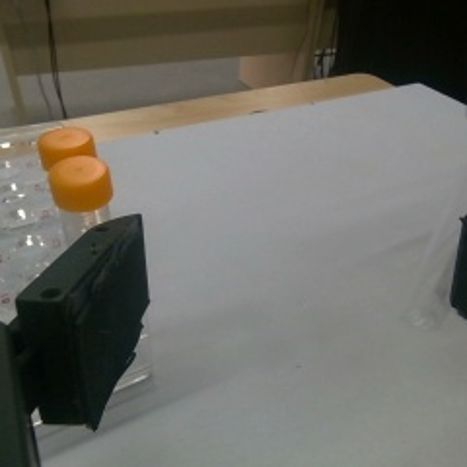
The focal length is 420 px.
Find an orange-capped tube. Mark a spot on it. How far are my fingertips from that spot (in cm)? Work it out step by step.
Where the fingertips would meet: pixel (294, 241), depth ≈ 11.2 cm
Orange-capped tube: pixel (63, 143), depth ≈ 16.1 cm
Forward = object depth − fingertip depth = 16.1 − 11.2 = 4.9 cm
Right of the fingertips ≈ -8.4 cm
Down from the fingertips ≈ -3.7 cm
Straight-line distance = √(forward² + right² + down²) = √(4.9² + (-8.4)² + (-3.7)²) = 10.4 cm
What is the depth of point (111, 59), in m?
1.448
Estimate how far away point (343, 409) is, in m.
0.217
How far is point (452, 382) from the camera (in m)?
0.236
